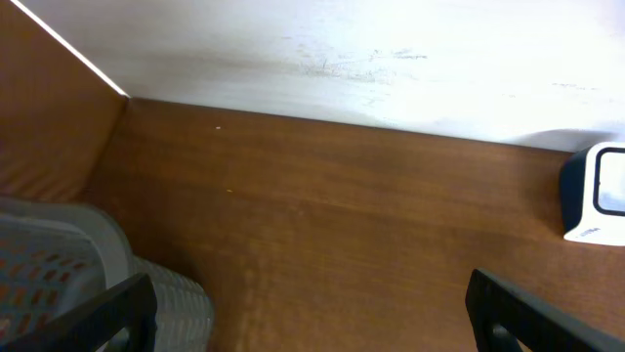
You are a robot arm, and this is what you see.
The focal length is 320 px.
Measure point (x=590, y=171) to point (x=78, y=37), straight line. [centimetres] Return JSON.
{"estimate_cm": 77}

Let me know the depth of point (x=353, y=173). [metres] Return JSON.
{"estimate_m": 0.53}

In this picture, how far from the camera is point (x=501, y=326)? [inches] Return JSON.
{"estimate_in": 3}

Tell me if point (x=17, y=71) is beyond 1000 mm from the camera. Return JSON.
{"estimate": false}

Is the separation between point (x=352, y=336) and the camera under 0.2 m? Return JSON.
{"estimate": false}

